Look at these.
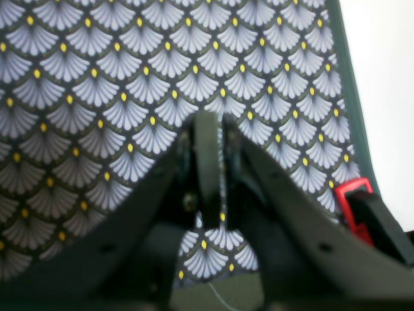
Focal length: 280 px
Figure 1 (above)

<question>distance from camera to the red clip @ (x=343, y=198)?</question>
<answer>Estimated at 22.8 cm.</answer>
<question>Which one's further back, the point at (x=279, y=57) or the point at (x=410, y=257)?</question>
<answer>Probably the point at (x=279, y=57).</answer>
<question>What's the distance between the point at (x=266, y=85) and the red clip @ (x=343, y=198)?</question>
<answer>Straight line: 11.3 cm.</answer>
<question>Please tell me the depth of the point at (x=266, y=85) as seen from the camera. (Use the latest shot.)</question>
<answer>Its depth is about 22.9 cm.</answer>
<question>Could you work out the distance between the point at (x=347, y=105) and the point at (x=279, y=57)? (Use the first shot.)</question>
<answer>Looks like 7.3 cm.</answer>
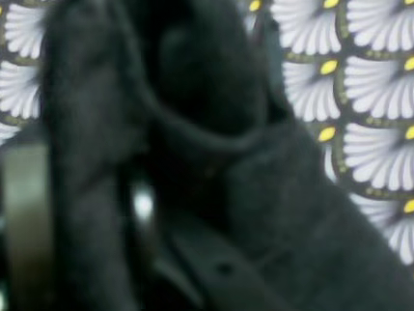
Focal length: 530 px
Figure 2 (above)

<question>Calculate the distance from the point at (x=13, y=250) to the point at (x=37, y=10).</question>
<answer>Around 15.9 cm.</answer>
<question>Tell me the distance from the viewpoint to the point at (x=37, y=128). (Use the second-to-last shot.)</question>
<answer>20.7 cm from the camera.</answer>
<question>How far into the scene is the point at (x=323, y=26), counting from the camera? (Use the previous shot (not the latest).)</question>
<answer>Roughly 23.8 cm.</answer>
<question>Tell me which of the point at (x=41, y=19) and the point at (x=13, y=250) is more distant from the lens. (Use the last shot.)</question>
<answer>The point at (x=41, y=19) is the more distant one.</answer>
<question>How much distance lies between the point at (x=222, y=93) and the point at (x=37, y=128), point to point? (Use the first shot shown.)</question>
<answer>They're about 14.0 cm apart.</answer>
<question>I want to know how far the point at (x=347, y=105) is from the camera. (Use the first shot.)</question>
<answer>The point at (x=347, y=105) sits about 23.8 cm away.</answer>
